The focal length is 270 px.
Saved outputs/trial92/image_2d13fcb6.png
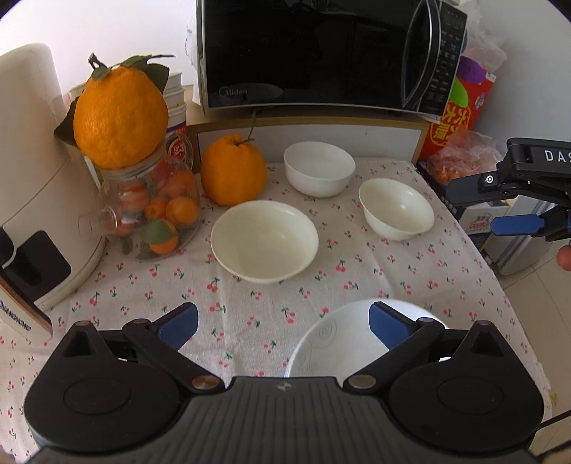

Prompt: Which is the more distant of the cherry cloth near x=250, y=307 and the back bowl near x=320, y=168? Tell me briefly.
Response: the back bowl

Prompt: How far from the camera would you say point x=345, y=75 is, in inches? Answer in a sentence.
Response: Its depth is about 13.8 inches.

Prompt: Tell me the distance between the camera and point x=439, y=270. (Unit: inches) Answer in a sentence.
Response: Point x=439, y=270 sits about 12.9 inches away.

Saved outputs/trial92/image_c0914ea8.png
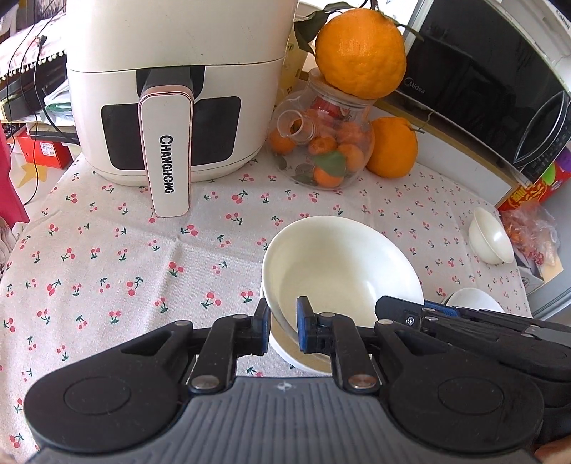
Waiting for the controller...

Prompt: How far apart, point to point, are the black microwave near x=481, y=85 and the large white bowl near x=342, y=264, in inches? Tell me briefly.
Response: approx 16.7 inches

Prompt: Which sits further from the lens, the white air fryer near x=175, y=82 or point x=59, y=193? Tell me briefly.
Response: Farther: point x=59, y=193

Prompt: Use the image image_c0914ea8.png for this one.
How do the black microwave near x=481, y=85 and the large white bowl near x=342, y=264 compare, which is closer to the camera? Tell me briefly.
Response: Closer: the large white bowl

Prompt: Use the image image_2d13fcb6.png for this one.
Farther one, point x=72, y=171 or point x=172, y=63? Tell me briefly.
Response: Point x=172, y=63, by depth.

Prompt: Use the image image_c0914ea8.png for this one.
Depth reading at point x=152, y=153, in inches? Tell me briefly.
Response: Depth: 6.4 inches.

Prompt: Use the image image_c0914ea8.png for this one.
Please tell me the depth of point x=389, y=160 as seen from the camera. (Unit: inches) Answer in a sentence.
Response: It's about 13.9 inches away.

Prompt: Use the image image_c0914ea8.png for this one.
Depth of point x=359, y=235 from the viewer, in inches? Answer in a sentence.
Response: That's 7.9 inches.

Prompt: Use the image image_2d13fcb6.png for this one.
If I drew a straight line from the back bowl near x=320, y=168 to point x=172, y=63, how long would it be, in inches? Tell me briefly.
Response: ~14.4 inches

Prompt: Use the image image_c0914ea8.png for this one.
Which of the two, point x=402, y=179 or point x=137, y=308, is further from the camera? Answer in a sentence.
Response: My answer is point x=402, y=179.

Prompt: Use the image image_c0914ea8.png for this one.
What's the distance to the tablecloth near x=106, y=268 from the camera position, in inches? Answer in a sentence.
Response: That's 8.0 inches.

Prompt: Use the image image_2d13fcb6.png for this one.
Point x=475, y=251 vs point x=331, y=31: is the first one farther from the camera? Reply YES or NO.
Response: YES

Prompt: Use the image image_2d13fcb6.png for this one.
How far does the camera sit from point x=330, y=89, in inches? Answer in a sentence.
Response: It's about 14.3 inches away.

